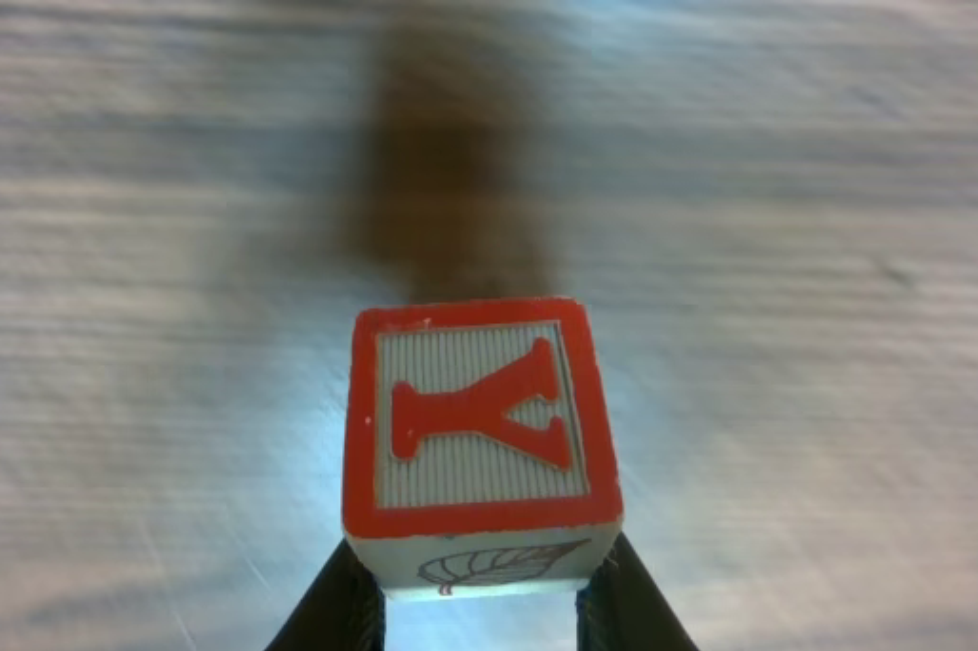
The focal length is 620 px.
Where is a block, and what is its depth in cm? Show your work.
Location: (480, 465)
Edges: (344, 458), (610, 439)
Size in the image = sqrt((610 - 344)**2 + (458 - 439)**2) = 267 px
Physical size ~ 2.9 cm
Distance = focal length * physical size / size in the image = 620 * 2.9 / 267 = 6.7 cm
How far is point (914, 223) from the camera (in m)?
0.106
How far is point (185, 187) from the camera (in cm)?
10.1
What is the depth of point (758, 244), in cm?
10.7
